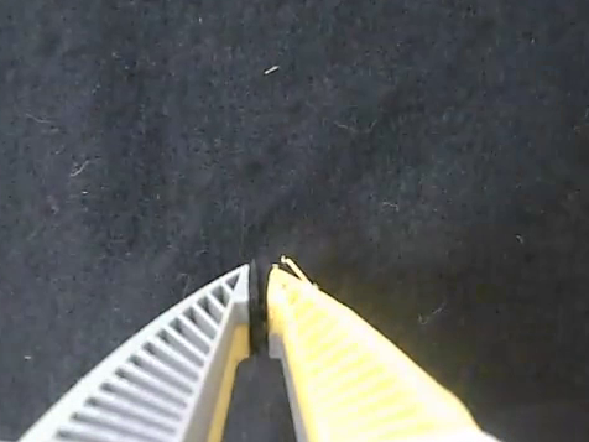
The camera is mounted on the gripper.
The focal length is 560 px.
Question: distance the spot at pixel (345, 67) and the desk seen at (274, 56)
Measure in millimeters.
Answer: Roughly 21 millimeters in a straight line.

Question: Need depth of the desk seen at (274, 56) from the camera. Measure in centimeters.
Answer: Roughly 16 centimeters from the viewpoint.

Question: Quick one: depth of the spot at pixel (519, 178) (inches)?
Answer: 6 inches or so.

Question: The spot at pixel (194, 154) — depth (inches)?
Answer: About 6 inches from the camera.

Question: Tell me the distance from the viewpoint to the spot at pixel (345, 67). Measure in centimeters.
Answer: Approximately 16 centimeters.

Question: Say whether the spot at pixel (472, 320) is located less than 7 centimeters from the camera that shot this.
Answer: no

